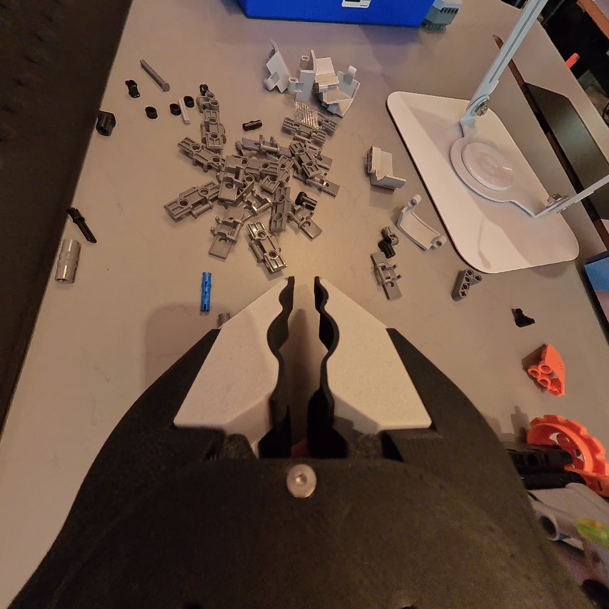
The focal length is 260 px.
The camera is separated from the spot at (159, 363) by 135 millimeters.
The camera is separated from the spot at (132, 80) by 187 millimeters.
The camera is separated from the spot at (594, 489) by 124 millimeters.
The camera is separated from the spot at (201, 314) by 150 millimeters.
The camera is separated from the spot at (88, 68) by 174 millimeters.
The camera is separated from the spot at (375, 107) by 268 millimeters.
